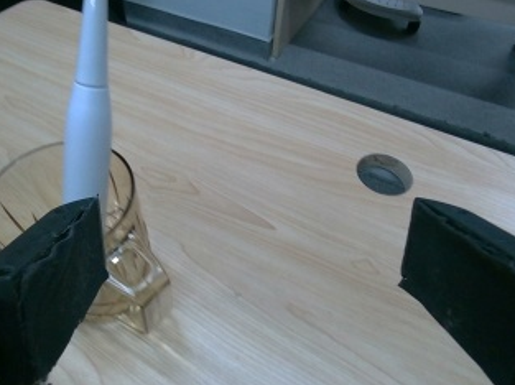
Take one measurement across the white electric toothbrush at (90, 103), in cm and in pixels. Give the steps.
Real size ≈ 1.9 cm
Edge pixels: (69, 103), (108, 104)
Apparent size = sqrt((108 - 69)^2 + (104 - 103)^2) = 39 px
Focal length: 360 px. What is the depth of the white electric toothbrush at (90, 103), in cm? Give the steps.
Distance from the camera = focal length * real size / apparent size = 360 * 1.9 / 39 = 17.5 cm
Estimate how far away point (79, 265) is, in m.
0.079
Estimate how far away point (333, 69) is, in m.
1.404
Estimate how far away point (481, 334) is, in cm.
6.8
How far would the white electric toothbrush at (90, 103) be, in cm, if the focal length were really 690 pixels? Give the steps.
Distance from the camera = focal length * real size / apparent size = 690 * 1.9 / 39 = 33.6 cm
